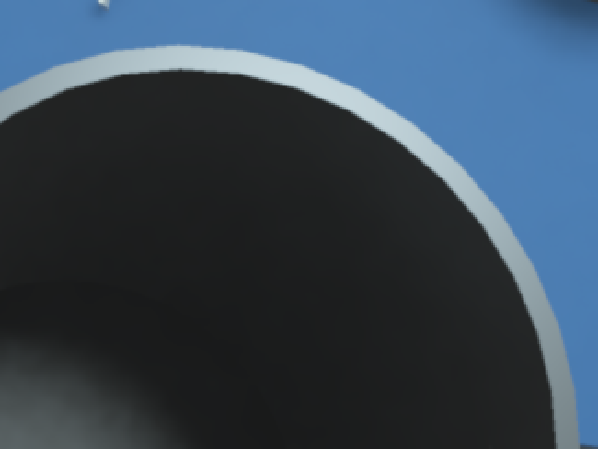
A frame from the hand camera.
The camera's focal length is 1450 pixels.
Please tell me the depth of the point at x=56, y=94 as seen from the camera. Tell me briefly. -> I'd say 171 mm.
So how far away from us is the point at x=149, y=346 in this picture? Tell me briefly. -> It's roughly 270 mm from the lens.
Work out which of the point at x=416, y=23 and the mug at x=201, y=414 is closer to the camera. Tell me briefly. -> Closer: the mug at x=201, y=414
The point at x=161, y=435 and the point at x=521, y=19: which of them is farther from the lens? Tell me briefly. -> The more distant is the point at x=521, y=19.
